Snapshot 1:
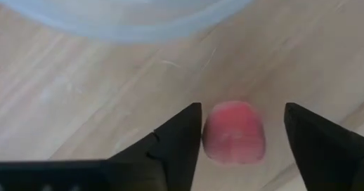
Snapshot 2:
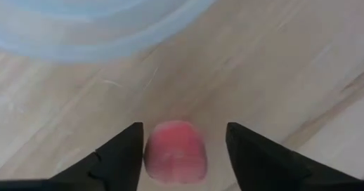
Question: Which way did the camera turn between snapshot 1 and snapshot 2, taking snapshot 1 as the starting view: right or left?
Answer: right

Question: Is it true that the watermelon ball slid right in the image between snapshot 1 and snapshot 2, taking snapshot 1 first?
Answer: no

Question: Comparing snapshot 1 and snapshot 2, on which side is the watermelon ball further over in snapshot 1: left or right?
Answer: right

